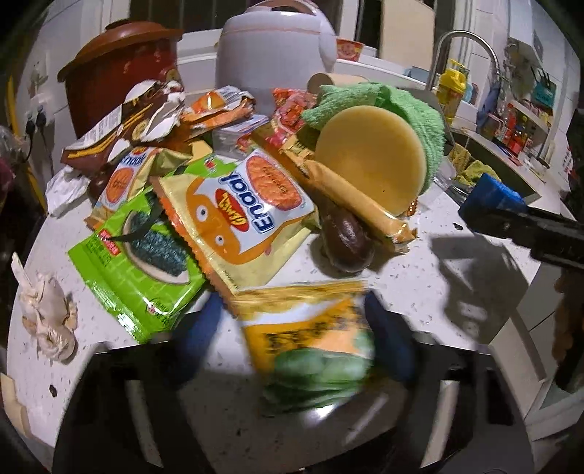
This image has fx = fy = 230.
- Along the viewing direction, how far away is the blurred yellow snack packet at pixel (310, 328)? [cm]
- About 9.5 cm from the camera.
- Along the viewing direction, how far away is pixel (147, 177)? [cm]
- About 14.1 cm from the camera.
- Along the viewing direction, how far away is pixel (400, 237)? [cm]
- About 12.7 cm from the camera.
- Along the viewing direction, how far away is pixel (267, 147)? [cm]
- About 19.7 cm from the camera.
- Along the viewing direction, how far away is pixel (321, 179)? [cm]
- About 14.4 cm from the camera.
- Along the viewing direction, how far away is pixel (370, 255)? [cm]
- About 13.2 cm from the camera.
